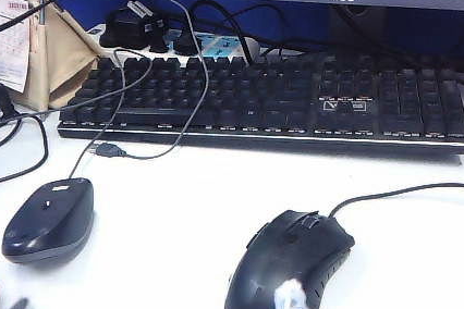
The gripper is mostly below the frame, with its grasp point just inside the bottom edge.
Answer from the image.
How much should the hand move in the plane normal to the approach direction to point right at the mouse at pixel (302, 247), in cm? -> Go 7.7cm right and 19.1cm down.
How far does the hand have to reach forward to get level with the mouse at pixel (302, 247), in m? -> 0.196m forward.
